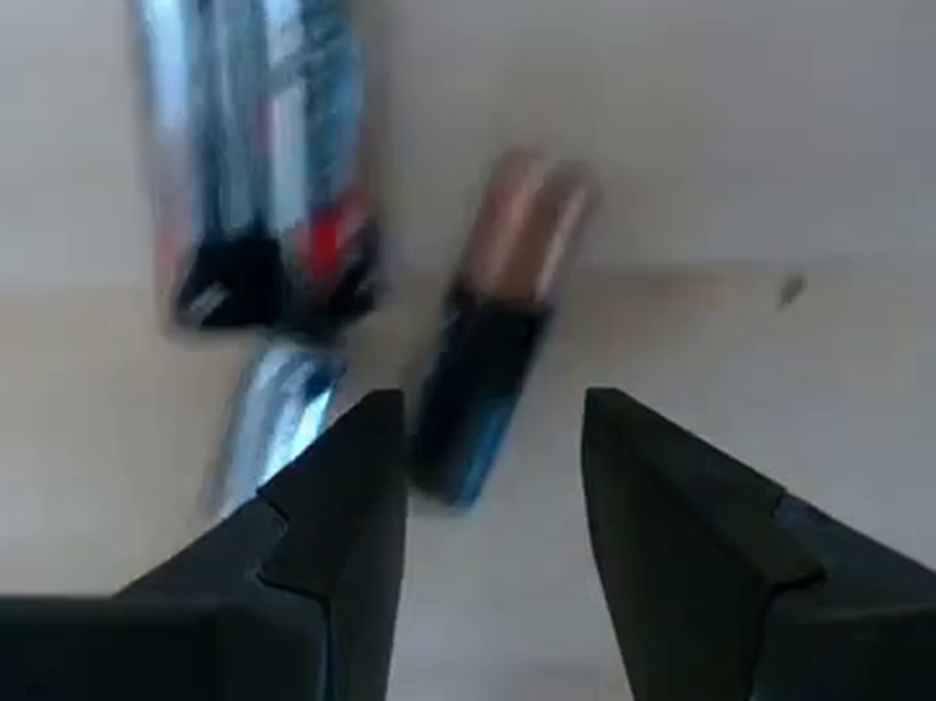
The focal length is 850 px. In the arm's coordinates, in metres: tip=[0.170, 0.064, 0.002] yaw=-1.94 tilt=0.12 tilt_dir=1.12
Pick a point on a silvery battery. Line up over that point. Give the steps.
Silvery battery: at (321, 218)
Going straight down, the gripper lands at: (492, 401)
Offset right in the picture ≈ -0.023 m
Offset up in the picture ≈ 0.026 m
Picture right, in the arm's axes = (cos(yaw), sin(yaw)) = (cos(-1.94), sin(-1.94)) = (-0.361, -0.933)
Picture up, in the arm's axes = (-sin(yaw), cos(yaw)) = (0.933, -0.361)
Move = offset right · picture right + offset up · picture up = -0.023 · (-0.361, -0.933) + 0.026 · (0.933, -0.361) = (0.033, 0.012) m
Target = tip + move = (0.170, 0.064) + (0.033, 0.012) = (0.203, 0.076) m
Distance to move = √(0.033² + 0.012²) = 0.035 m
Lined up before the move (within 0.02 m)? 0.035 ≥ 0.02, so no
